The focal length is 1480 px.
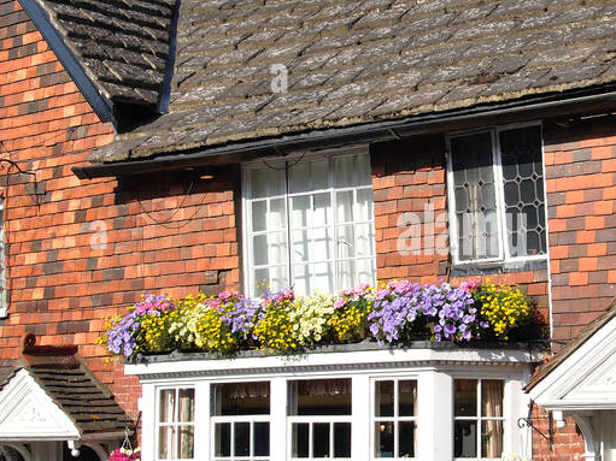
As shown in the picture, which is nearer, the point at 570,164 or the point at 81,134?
the point at 570,164

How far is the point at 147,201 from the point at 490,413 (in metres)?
5.25

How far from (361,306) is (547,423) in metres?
2.11

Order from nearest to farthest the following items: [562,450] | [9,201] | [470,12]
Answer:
[562,450] → [470,12] → [9,201]

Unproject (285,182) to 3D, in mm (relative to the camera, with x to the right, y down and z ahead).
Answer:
(-241, -519, 16132)

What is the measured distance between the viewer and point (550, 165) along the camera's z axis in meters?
13.9

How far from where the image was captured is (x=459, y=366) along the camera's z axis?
1368 centimetres

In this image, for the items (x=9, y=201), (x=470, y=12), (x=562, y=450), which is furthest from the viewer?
(x=9, y=201)

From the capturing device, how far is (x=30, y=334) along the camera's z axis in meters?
17.8

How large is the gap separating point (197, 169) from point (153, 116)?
1.46 metres

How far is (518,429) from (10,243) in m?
7.62

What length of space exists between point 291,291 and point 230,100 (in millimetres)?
2934

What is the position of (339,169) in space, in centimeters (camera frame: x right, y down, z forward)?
(33, -65, 1569)

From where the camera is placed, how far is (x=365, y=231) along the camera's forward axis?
1540 centimetres

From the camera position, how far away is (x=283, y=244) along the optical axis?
16034 millimetres

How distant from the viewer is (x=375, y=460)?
45.8ft

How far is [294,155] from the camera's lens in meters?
15.9

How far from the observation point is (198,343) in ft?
50.3

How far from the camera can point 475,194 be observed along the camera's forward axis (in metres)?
14.6

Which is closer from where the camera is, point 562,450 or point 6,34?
point 562,450

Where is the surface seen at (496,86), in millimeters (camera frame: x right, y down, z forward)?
(1805, -1392, 14172)

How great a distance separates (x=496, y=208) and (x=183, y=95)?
5.02 meters

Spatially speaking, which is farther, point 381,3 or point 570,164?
point 381,3
